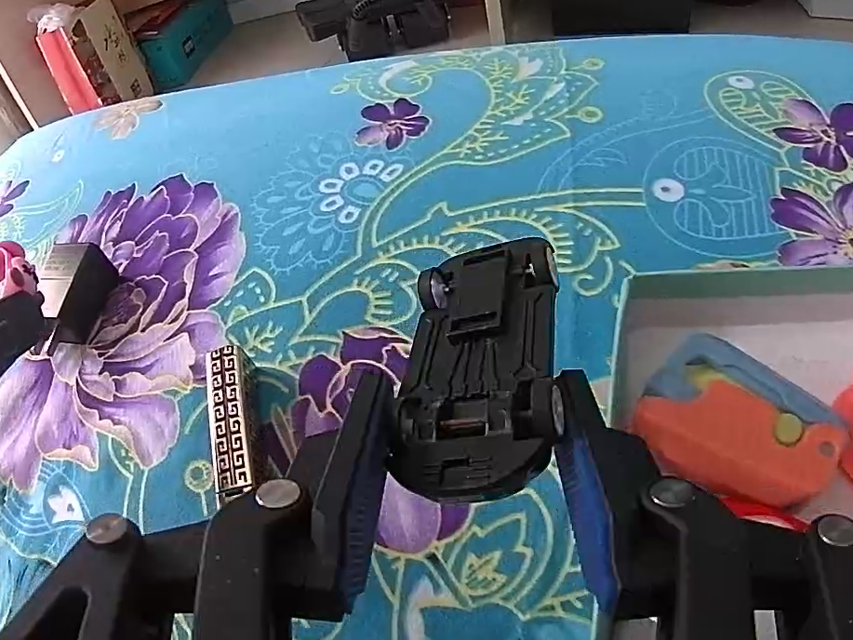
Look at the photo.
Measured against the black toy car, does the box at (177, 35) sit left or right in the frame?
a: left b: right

a: left

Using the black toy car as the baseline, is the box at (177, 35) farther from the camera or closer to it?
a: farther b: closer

a: farther

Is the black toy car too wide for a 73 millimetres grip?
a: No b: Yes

a: No

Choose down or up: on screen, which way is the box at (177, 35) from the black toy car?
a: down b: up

b: up

